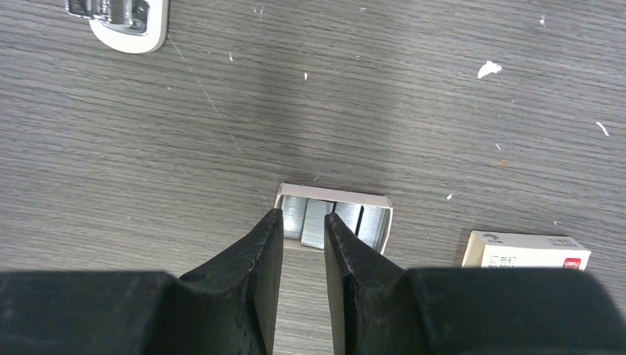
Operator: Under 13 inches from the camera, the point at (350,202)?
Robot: Yes.
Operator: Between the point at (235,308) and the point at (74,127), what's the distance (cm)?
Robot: Approximately 15.0 centimeters.
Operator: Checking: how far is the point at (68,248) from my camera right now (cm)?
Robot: Approximately 17.9 centimeters.
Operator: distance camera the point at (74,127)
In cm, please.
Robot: Approximately 15.5 centimeters.
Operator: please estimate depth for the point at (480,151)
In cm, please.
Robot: Approximately 15.6 centimeters.
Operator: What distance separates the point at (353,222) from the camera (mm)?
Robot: Approximately 158 millimeters.
